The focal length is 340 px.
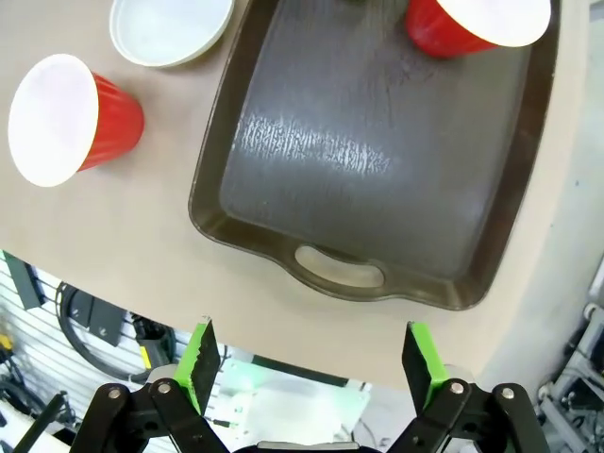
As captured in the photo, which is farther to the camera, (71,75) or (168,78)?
(168,78)

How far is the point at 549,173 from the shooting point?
29.1 centimetres

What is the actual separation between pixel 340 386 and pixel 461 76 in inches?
18.47

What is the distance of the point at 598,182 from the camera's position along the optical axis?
1.13m

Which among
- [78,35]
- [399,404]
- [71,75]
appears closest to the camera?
[71,75]

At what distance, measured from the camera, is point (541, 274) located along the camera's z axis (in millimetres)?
1245

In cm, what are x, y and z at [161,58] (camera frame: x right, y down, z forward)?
(-13.3, -16.5, 27.5)

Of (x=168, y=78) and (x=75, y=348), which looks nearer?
(x=168, y=78)

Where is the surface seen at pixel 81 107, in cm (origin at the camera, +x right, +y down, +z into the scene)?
(-15.3, -8.7, 19.0)

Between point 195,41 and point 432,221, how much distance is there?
0.28 meters

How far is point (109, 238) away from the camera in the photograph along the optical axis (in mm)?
321

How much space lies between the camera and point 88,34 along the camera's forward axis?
0.878 feet

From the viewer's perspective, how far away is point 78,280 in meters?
0.34

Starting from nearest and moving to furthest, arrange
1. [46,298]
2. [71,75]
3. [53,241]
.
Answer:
[71,75] → [53,241] → [46,298]

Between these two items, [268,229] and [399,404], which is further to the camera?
[399,404]

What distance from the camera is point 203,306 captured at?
1.098ft

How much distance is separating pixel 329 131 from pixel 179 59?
0.459 feet

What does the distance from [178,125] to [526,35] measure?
290 millimetres

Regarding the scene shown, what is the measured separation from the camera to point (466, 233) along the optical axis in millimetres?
304

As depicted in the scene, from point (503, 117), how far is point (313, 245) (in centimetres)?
22.2

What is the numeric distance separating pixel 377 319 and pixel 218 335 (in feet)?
0.54

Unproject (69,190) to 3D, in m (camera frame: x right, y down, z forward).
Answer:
(-0.253, -0.047, 0.309)

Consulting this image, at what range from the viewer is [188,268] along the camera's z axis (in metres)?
0.33
